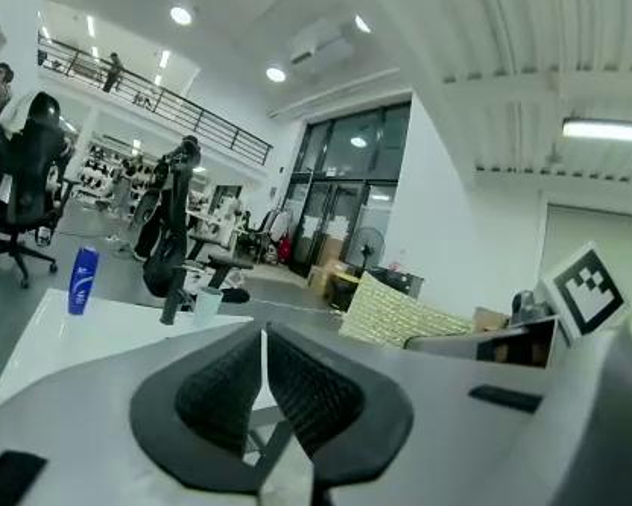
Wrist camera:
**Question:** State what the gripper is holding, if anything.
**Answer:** The gripper isn't holding anything.

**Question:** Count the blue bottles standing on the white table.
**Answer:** One bottle

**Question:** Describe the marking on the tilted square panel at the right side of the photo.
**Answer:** It has a blocky black-and-white pattern with a white border, like a printed visual marker.

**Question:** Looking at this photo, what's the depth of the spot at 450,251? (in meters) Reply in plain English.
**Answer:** Judging by eye, the spot at 450,251 is 3.29 m from the camera.

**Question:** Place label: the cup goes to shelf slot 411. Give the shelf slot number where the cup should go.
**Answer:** The cup should go to shelf slot 411.

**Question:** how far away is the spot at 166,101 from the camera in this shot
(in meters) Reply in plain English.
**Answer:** The camera sees the spot at 166,101 at a depth of 4.17 m.

